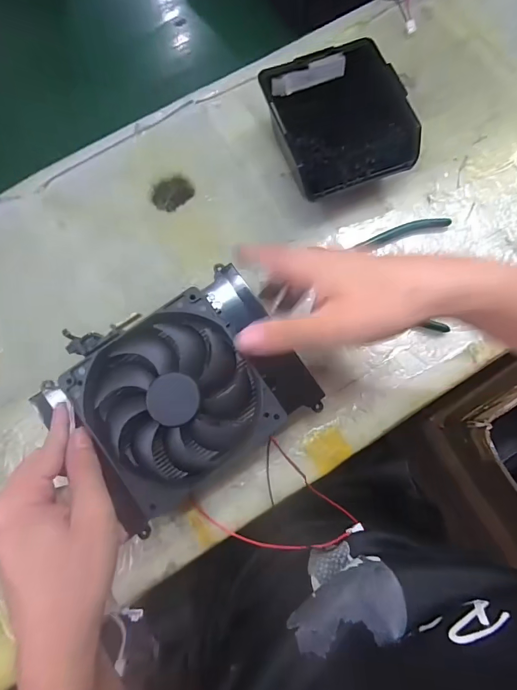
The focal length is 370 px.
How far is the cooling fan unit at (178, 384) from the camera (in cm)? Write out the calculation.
Edges: (45, 426), (246, 282)
Actual size ≈ 18.3 cm
Apparent size = √((246 - 45)² + (426 - 282)²) = 247 px
Distance = focal length × actual size / apparent size = 370 × 18.3 / 247 = 27.4 cm
